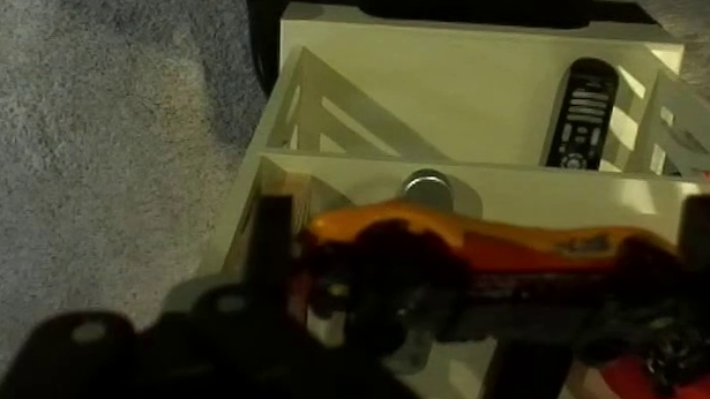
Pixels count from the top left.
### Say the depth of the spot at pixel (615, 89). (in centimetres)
85.4 cm

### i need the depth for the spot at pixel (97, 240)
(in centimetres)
155.9 cm

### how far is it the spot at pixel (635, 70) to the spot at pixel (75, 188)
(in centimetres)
102.9 cm

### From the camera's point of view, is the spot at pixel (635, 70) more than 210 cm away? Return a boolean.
false

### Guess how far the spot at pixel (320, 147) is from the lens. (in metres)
0.917 m

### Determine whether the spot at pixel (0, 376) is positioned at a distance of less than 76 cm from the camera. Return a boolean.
false

